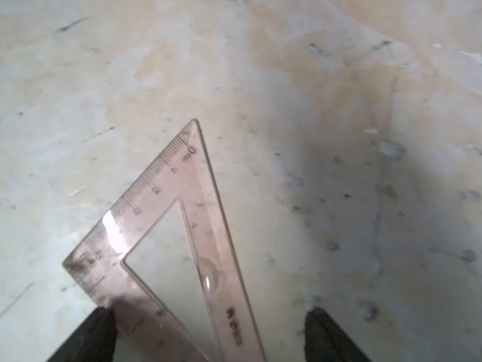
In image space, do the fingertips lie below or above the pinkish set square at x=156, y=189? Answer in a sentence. The fingertips appear below the pinkish set square at x=156, y=189 in the 2D image.
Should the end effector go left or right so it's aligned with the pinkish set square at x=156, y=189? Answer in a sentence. It's left for the pinkish set square at x=156, y=189.
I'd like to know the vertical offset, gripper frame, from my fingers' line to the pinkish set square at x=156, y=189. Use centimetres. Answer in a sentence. Jog 3.6 centimeters up.
